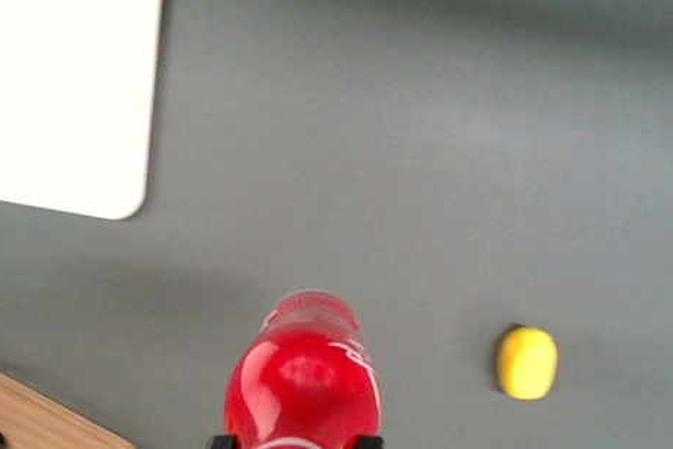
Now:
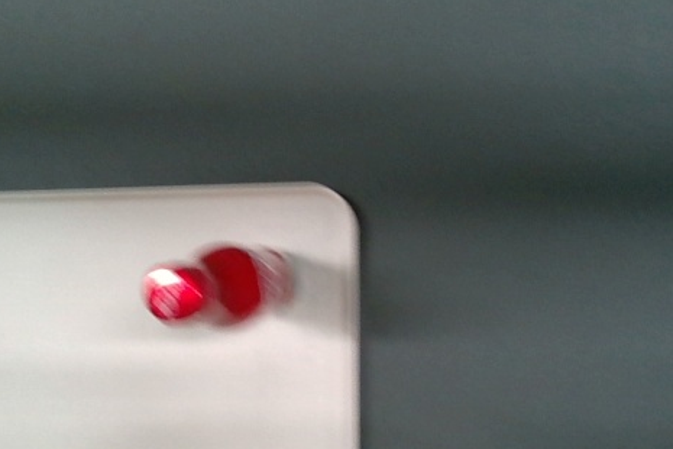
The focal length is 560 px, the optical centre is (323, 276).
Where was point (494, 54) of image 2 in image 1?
out of view
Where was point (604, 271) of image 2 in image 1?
[354, 62]
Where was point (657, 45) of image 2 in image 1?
out of view
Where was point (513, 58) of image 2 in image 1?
out of view
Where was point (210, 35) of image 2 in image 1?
out of view
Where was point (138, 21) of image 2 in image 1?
out of view
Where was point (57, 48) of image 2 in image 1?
out of view
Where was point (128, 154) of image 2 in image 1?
out of view
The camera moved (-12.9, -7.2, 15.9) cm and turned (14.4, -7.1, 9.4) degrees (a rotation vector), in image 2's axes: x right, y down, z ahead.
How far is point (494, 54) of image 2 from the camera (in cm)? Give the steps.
Same point in image 1: out of view, so can't triangulate
Depth by eye ≈ 41.0 cm
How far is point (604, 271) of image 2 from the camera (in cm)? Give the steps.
Same point in image 1: (354, 62)
Lens distortion: small
Without the rotation = (354, 62) rotated by (-14.4, 7.1, -9.4) degrees = (398, 203)
Parallax in x = 398 − 604 = -206 px
Pixels from centre = 398 − 323 = 75 px
Depth = (focal length × move right − pixels from centre × move ahead) / parallax = (560 × (-12.9) − 75 × 15.9) / (-206) = (-7224 − 1192.5) / (-206) = -8416.5 / (-206) = 40.9 cm
